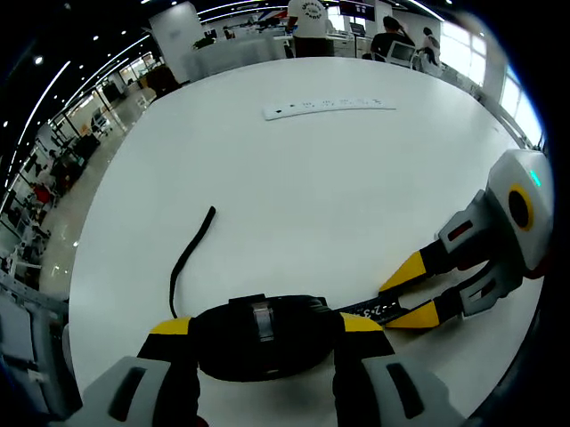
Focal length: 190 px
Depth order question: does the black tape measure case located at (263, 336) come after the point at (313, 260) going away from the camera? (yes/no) No
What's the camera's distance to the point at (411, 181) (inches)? 7.8 in
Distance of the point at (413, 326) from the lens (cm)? 10.3 cm
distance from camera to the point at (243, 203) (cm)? 22.0 cm
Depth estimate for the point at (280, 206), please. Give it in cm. 20.9 cm
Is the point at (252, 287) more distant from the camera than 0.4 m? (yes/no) No
